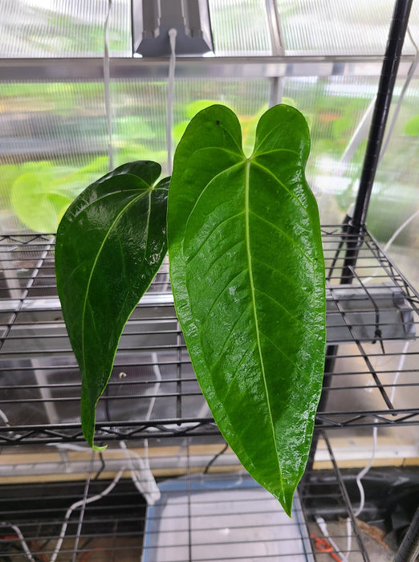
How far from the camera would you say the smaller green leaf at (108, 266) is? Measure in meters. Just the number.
0.611
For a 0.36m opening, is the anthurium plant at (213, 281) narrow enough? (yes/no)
yes
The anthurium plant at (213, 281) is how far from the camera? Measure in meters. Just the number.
0.549
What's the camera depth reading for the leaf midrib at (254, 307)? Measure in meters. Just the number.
0.542
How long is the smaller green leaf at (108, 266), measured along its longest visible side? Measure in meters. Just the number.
0.266
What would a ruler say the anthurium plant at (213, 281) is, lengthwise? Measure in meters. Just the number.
0.344
